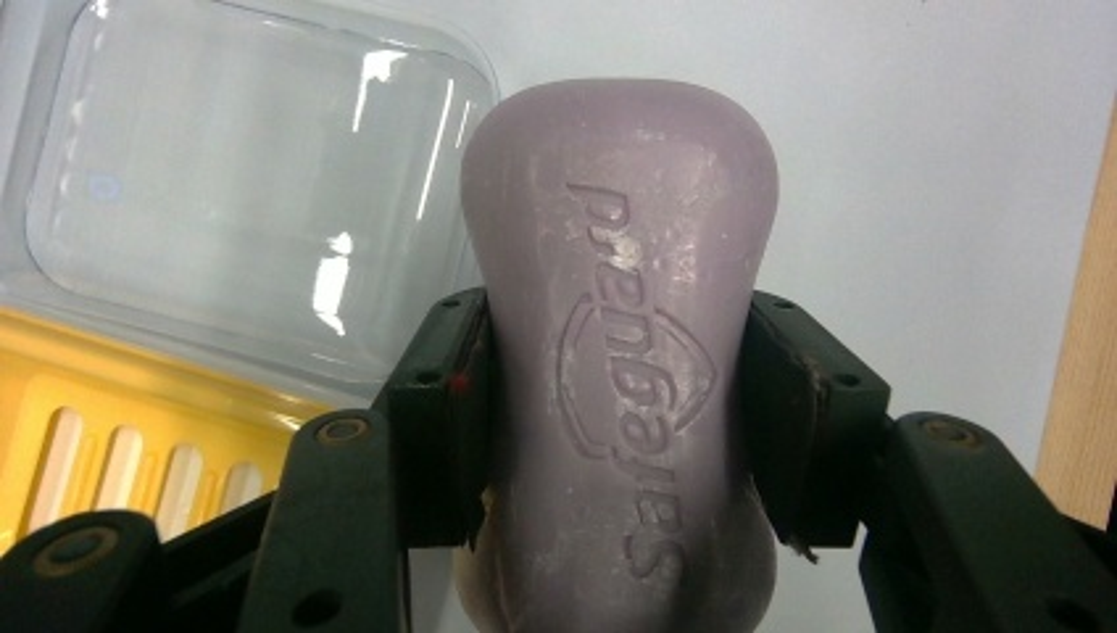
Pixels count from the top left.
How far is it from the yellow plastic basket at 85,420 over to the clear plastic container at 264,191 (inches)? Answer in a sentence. Taking depth into account, the yellow plastic basket at 85,420 and the clear plastic container at 264,191 are 3.2 in apart.
